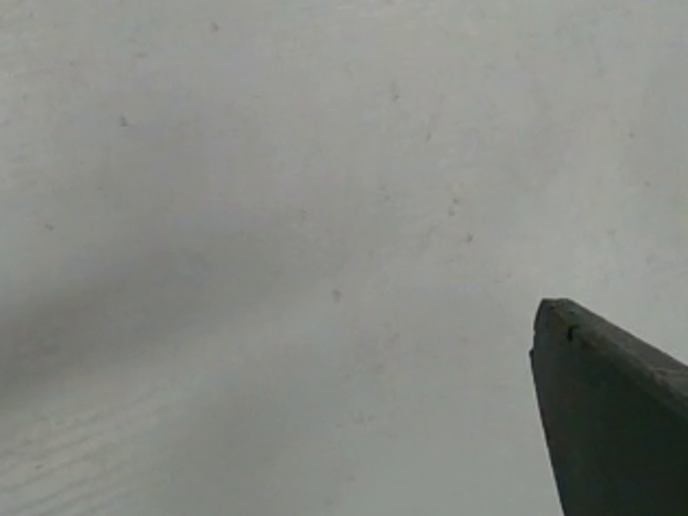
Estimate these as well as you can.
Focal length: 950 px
Operator: Tell which is farther away: the spot at (x=521, y=53) or the spot at (x=11, y=445).
Robot: the spot at (x=521, y=53)
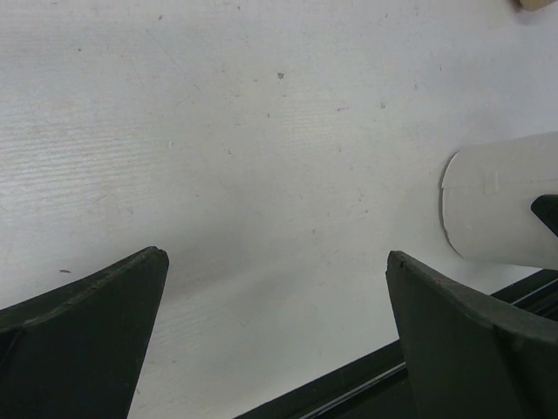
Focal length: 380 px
Operator: Tell which is farther away: the spot at (x=506, y=198) or the spot at (x=523, y=94).
Robot: the spot at (x=523, y=94)
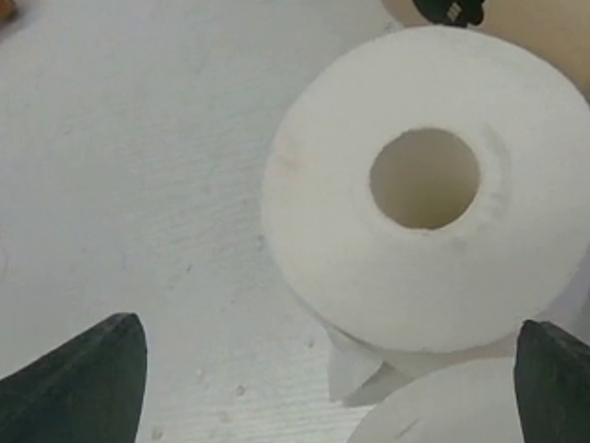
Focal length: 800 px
Operator: Tell which is farther away: the spot at (x=226, y=436) or the spot at (x=146, y=85).
Robot: the spot at (x=146, y=85)
